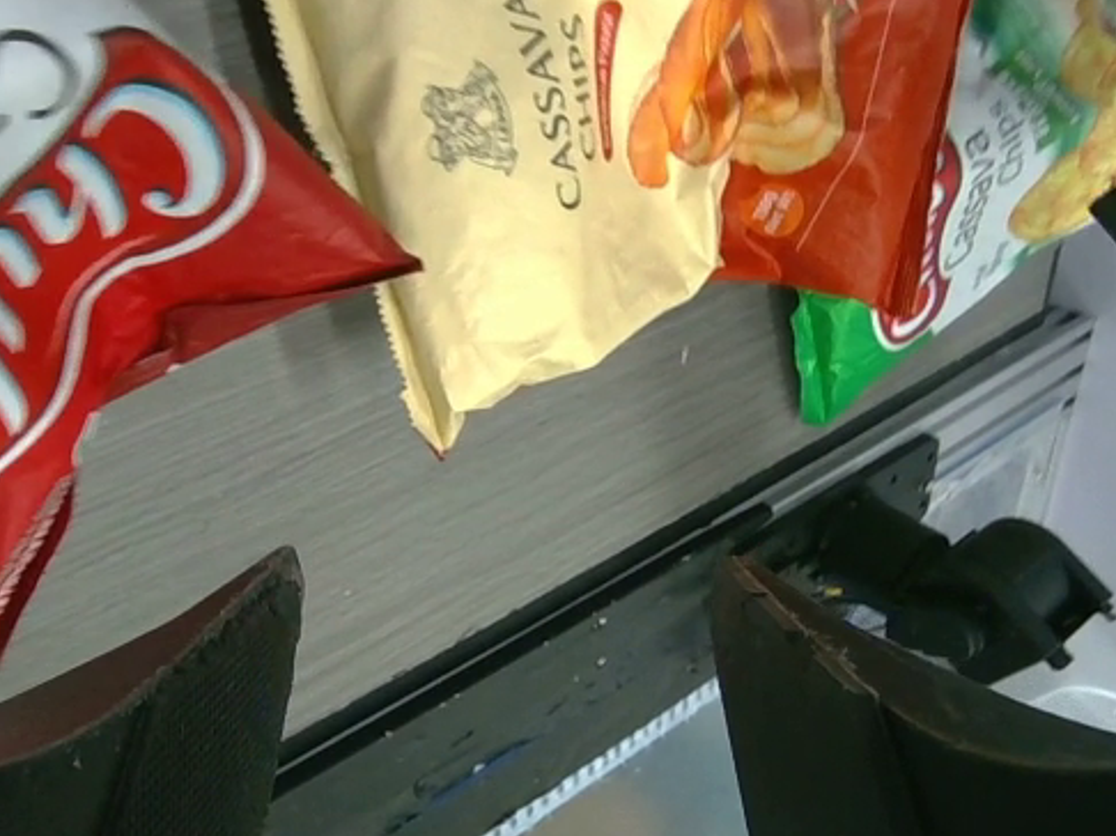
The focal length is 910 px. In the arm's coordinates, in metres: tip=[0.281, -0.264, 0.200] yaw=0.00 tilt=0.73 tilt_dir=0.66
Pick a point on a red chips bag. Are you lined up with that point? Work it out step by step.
Red chips bag: pixel (841, 79)
Where the gripper would land if lowered straight down: (217, 329)
Error right in the image ≈ 0.227 m
Error up in the image ≈ 0.061 m
Image right, in the arm's axes = (cos(yaw), sin(yaw)) = (cos(0.00), sin(0.00)) = (1.000, 0.000)
Image up, in the arm's axes = (-sin(yaw), cos(yaw)) = (0.000, 1.000)
Move = error right × image right + error up × image up = 0.227 × (1.000, 0.000) + 0.061 × (0.000, 1.000) = (0.227, 0.061) m
New position = tip + move = (0.281, -0.264) + (0.227, 0.061) = (0.508, -0.203) m
Distance to move = √(0.227² + 0.061²) = 0.235 m
Lined up (within 0.02 m)? 0.235 ≥ 0.02, so no
